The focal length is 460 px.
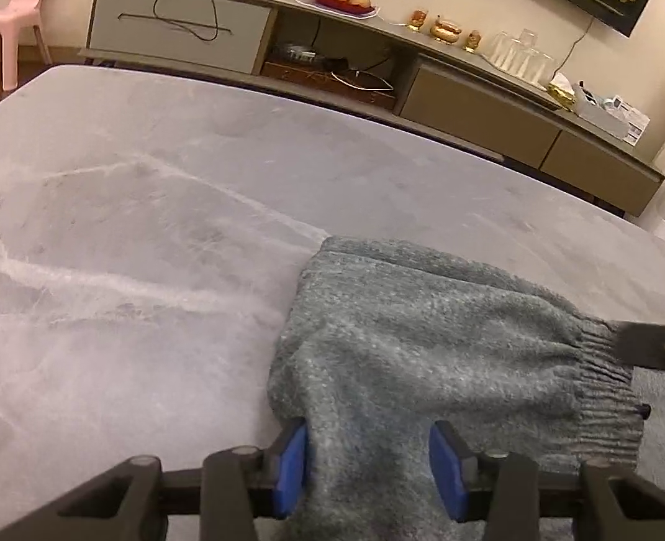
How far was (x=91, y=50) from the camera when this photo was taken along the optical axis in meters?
1.292

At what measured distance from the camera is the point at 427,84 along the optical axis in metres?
1.406

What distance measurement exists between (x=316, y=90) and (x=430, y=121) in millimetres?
389

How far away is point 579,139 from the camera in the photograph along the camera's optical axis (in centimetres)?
149.9

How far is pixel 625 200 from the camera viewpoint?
5.405 ft

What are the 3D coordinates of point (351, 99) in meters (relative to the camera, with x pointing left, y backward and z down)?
(-0.053, -1.481, -0.572)

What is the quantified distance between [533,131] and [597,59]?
1.933 feet

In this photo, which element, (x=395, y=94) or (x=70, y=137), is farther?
(x=395, y=94)

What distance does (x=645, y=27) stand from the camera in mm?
1471

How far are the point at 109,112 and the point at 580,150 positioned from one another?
1.637 m

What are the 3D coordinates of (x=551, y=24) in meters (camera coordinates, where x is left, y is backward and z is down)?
(-0.837, -1.539, -1.023)

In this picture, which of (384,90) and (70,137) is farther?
(384,90)

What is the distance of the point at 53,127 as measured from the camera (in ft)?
1.064

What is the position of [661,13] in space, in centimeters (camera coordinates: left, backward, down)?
(-135.8, -141.1, -118.6)

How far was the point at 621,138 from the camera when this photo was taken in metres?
1.706

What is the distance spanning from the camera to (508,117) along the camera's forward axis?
4.812 feet

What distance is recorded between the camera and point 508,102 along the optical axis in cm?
143.4

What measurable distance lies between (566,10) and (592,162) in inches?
25.64

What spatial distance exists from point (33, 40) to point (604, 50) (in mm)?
2325

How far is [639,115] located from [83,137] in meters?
2.153
